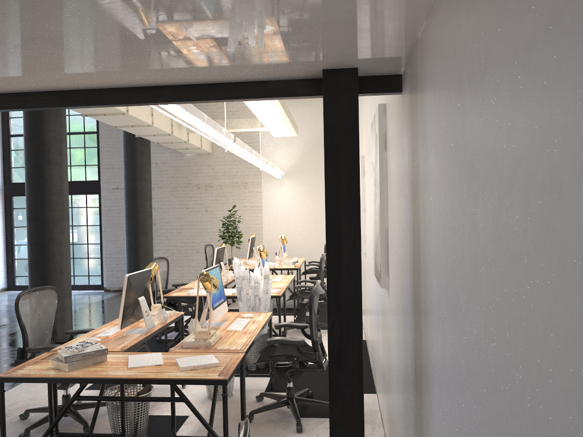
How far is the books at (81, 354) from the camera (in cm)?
315.7
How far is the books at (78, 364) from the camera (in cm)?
316.0
